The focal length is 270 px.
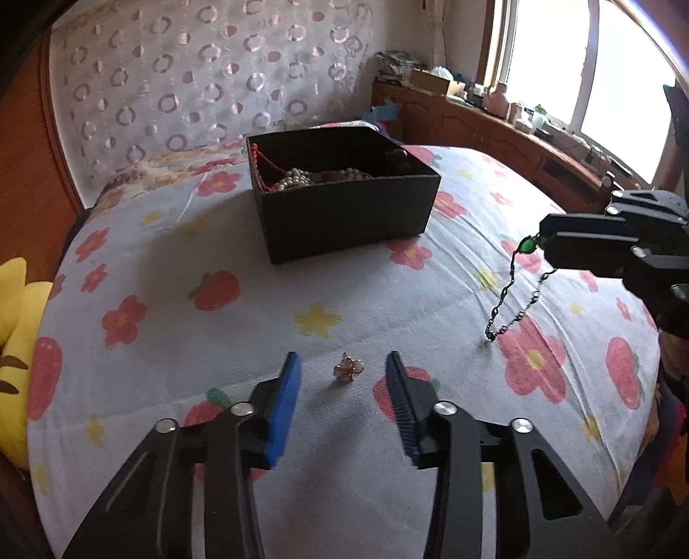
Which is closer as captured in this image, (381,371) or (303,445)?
(303,445)

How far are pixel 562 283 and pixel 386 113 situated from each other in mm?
1831

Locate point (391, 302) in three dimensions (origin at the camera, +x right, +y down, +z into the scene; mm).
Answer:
(30, 6, 166)

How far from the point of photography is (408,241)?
0.205 m

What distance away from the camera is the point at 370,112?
4.921 feet

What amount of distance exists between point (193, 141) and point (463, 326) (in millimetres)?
2060

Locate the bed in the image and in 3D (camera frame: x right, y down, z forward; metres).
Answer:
(172, 326), at (-0.109, 0.022, 0.142)

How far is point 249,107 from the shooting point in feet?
4.840

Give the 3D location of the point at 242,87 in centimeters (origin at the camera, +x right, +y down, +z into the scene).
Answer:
(-70.8, -142.9, 132.8)

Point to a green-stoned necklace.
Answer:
[527,245]

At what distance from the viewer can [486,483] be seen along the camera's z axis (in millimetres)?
94

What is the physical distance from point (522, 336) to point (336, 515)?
160mm

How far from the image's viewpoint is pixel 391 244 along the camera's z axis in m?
0.202

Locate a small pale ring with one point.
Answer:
[348,370]

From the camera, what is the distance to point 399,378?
0.096 metres

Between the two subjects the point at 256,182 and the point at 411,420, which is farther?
the point at 256,182

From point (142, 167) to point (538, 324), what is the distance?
135.5 cm

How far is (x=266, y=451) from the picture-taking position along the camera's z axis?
0.062m

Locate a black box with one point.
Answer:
(344, 214)

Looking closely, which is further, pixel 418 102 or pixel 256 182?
pixel 418 102

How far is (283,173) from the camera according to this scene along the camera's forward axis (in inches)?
9.08
